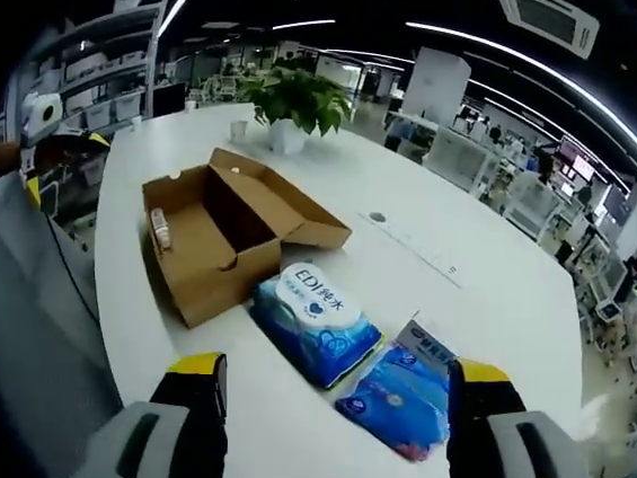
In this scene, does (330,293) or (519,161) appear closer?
(330,293)

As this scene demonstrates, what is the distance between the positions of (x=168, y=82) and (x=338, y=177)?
647.2 centimetres

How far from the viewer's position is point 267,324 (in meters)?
0.288

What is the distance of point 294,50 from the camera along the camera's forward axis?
197.29 inches

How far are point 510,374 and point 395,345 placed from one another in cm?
25.2

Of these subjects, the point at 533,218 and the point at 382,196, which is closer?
the point at 382,196

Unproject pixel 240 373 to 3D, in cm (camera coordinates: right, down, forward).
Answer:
(-9.6, 15.8, 24.0)

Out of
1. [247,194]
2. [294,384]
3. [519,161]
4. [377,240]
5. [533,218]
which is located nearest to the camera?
[294,384]

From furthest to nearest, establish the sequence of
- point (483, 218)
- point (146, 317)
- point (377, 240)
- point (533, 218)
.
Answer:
point (533, 218) → point (483, 218) → point (377, 240) → point (146, 317)

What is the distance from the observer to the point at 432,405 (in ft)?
0.574

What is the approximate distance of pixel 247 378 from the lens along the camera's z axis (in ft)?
0.778

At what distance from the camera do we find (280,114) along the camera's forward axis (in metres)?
0.615

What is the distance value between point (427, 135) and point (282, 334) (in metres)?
4.742

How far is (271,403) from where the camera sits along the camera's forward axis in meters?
0.218

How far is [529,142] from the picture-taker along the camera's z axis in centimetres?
398.7

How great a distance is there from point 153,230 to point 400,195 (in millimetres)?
647

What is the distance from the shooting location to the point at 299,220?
0.444 meters

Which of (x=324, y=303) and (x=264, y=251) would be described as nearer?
(x=324, y=303)

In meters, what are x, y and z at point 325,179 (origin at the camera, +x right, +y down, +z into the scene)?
(0.018, -0.169, 0.667)

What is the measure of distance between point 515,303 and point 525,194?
78.44 inches

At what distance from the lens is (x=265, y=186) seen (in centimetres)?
54.1

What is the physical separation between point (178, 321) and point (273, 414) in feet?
0.574

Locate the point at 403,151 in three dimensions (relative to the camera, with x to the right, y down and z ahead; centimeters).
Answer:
(151.0, -161.0, 393.6)
